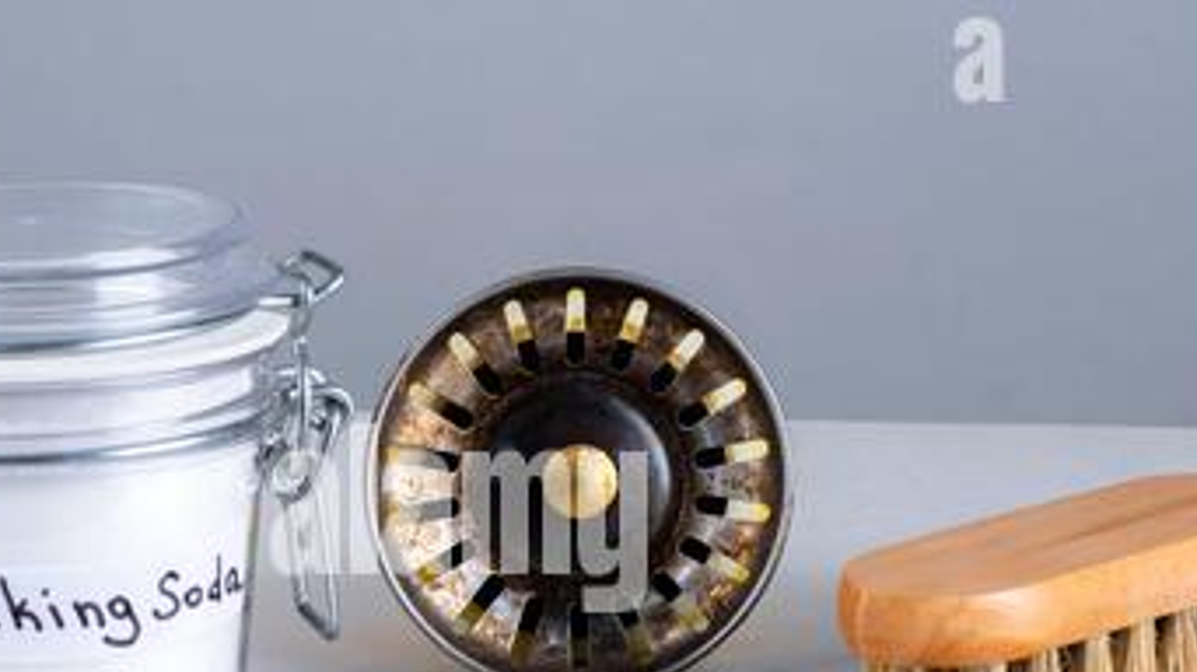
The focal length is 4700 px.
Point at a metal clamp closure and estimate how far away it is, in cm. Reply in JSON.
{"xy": [309, 453], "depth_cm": 85.6}
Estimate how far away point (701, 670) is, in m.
0.91
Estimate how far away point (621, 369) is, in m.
0.87
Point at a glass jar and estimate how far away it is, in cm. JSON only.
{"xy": [43, 470], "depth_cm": 80.0}
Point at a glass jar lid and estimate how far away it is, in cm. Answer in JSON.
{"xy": [29, 267], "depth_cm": 80.4}
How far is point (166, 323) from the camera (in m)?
0.81
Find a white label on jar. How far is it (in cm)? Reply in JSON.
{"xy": [64, 607], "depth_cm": 80.6}
